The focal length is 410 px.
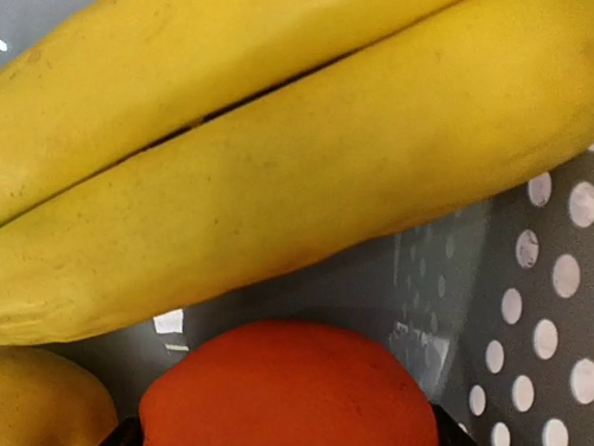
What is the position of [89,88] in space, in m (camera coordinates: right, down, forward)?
(-0.037, -0.024, 0.064)

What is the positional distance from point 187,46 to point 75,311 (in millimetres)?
54

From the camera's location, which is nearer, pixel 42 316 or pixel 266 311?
pixel 42 316

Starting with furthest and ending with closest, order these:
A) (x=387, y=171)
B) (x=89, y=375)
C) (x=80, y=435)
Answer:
(x=89, y=375)
(x=80, y=435)
(x=387, y=171)

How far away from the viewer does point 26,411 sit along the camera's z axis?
7.2cm

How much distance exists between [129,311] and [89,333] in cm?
1.3

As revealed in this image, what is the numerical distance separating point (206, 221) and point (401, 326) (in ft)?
0.232

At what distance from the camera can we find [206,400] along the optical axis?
0.243ft

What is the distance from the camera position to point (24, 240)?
0.068 m

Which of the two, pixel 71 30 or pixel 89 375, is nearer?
pixel 71 30

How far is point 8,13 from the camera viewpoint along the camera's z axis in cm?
8.8

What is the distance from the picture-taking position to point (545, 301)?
7.3 cm

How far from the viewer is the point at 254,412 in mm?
72

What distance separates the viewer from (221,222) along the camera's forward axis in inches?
2.64

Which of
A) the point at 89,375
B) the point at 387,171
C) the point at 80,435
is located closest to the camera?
the point at 387,171

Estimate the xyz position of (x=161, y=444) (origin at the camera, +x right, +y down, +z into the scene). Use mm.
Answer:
(-27, 44, 71)

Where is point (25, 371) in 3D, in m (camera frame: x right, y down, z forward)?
(-0.066, 0.036, 0.080)

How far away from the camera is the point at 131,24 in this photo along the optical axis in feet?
0.203

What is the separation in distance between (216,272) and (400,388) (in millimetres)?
47

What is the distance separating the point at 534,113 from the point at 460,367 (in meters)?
0.080

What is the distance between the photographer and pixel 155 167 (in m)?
0.067

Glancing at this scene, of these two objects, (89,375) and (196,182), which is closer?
(196,182)
